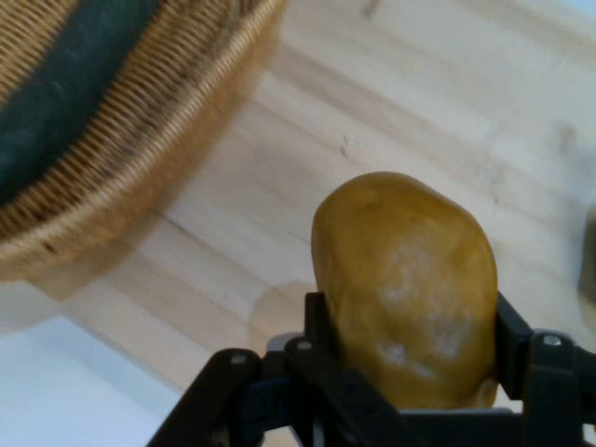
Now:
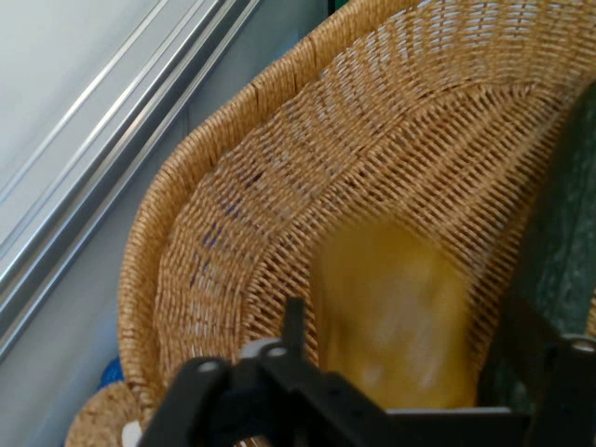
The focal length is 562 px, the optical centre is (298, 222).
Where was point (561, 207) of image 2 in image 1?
out of view
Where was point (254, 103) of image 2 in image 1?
out of view
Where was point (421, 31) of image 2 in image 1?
out of view
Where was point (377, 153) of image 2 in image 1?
out of view
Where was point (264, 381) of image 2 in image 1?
on the gripper
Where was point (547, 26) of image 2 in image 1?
out of view
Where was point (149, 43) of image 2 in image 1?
out of view
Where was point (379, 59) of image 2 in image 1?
out of view
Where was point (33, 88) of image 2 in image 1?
out of view
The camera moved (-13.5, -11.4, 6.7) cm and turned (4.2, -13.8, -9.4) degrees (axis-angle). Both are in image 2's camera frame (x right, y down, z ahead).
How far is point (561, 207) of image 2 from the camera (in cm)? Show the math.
Match in image 1: out of view, so can't triangulate
Depth ~ 28.2 cm
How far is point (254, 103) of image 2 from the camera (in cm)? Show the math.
Match in image 1: out of view, so can't triangulate
Depth ~ 30.8 cm
